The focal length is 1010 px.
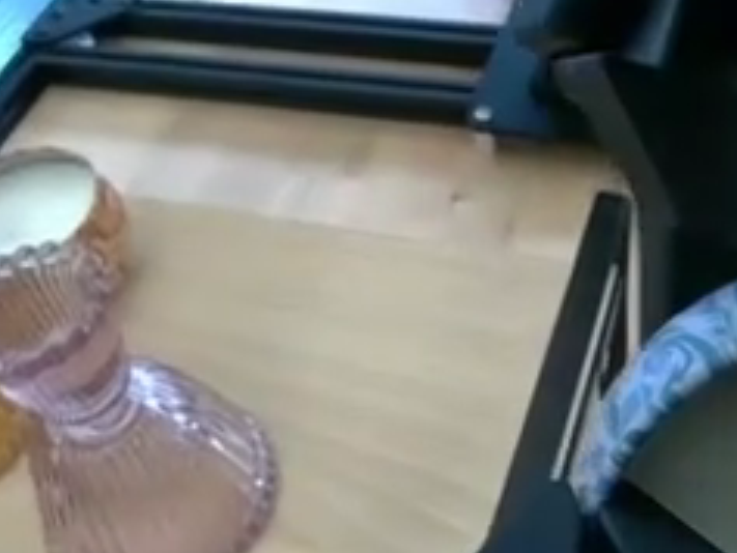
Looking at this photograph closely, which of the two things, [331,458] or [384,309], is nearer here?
[331,458]

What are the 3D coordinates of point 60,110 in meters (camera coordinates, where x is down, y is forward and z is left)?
(-0.108, 0.701, 0.201)

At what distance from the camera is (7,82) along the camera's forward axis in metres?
0.693

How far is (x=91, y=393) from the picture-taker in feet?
0.814

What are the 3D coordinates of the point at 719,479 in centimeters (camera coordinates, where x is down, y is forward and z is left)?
(2.5, 11.7, -4.3)

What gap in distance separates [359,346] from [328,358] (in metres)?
0.011

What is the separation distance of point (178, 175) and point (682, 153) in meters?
0.517

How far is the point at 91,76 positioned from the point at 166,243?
13.99 inches

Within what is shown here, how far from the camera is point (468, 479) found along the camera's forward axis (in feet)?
0.962

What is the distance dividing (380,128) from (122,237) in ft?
0.911

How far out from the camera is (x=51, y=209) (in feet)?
1.174

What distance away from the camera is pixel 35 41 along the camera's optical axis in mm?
711

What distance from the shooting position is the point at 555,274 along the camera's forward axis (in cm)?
33.9

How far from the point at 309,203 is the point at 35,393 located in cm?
36.8

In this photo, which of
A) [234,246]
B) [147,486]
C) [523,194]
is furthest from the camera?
[523,194]

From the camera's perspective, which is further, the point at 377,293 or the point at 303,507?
the point at 377,293

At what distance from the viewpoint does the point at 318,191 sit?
0.607 m

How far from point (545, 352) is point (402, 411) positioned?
48 millimetres

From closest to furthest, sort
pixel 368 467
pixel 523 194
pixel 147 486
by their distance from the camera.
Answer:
pixel 147 486 < pixel 368 467 < pixel 523 194

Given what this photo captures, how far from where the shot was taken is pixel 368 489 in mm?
298

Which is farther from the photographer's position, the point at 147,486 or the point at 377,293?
the point at 377,293

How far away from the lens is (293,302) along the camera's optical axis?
352mm

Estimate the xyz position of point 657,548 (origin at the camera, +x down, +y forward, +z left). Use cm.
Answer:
(2.3, 8.2, -2.5)
